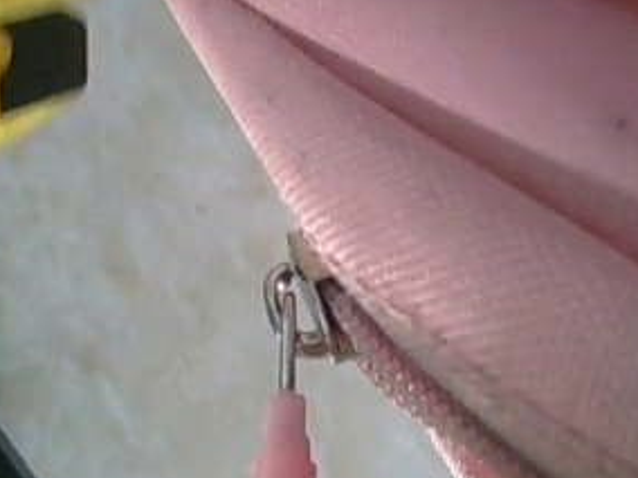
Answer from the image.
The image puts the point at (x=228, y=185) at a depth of 261 mm.
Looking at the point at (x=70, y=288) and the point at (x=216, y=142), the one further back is the point at (x=70, y=288).
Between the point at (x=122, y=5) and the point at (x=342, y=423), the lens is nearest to the point at (x=342, y=423).
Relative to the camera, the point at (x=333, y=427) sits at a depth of 234 mm.
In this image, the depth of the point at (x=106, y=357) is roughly 301 mm.
